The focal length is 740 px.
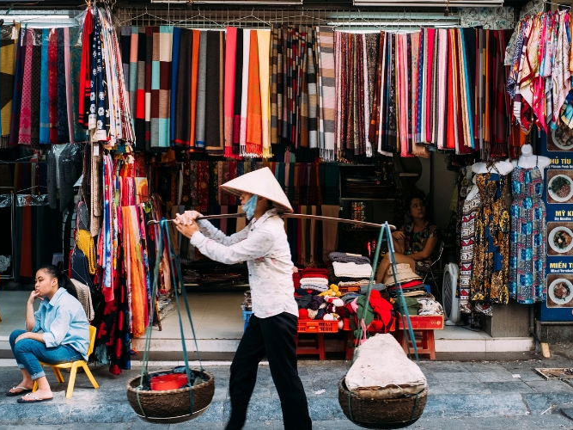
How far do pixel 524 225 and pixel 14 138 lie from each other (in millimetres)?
4582

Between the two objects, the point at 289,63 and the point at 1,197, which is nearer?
the point at 289,63

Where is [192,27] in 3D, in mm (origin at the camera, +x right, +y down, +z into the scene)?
(-863, -1714, 6749)

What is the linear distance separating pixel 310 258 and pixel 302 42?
10.5 feet

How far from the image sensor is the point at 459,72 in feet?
21.3

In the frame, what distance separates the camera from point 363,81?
648cm

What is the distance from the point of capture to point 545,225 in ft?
22.1

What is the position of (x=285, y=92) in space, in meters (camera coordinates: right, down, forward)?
(-0.01, -1.07, 6.45)

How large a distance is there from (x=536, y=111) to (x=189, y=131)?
2893 millimetres

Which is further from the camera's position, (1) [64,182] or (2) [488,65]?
(1) [64,182]

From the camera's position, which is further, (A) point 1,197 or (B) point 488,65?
(A) point 1,197

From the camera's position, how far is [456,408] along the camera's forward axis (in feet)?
18.2

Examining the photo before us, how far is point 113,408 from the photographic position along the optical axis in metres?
5.41

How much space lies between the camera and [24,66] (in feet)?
20.5

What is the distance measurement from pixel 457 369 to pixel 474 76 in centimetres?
256

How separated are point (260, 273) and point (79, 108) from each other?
2.30m

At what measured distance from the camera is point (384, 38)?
647 cm

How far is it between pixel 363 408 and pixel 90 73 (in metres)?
3.42

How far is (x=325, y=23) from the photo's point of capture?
22.2 ft

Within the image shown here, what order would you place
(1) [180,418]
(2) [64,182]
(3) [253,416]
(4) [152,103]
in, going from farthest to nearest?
(2) [64,182] → (4) [152,103] → (3) [253,416] → (1) [180,418]

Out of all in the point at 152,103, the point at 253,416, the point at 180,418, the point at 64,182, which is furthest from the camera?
the point at 64,182

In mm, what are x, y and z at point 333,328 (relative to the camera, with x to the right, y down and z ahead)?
(411, 992, 6460)

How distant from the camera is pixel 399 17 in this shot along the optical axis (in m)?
6.82
